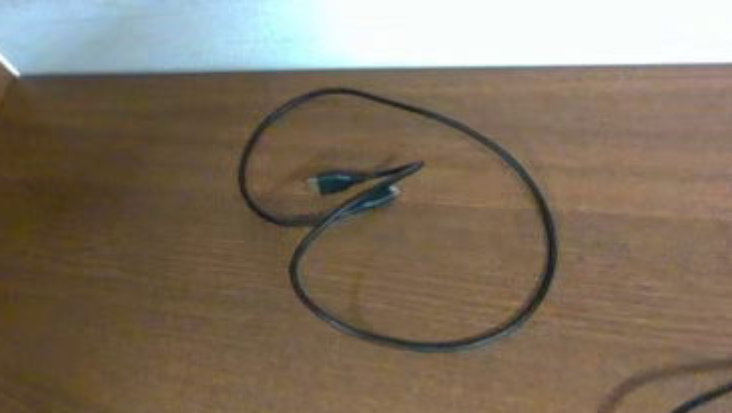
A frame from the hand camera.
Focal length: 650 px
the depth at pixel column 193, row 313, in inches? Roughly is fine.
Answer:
The camera is 23 inches from pixel column 193, row 313.
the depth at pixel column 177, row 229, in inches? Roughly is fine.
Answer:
The camera is 25 inches from pixel column 177, row 229.
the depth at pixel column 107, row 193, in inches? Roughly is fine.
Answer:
The camera is 26 inches from pixel column 107, row 193.
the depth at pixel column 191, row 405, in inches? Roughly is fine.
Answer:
The camera is 21 inches from pixel column 191, row 405.
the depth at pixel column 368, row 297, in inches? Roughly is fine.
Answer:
The camera is 22 inches from pixel column 368, row 297.
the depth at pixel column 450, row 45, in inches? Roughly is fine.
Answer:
The camera is 25 inches from pixel column 450, row 45.
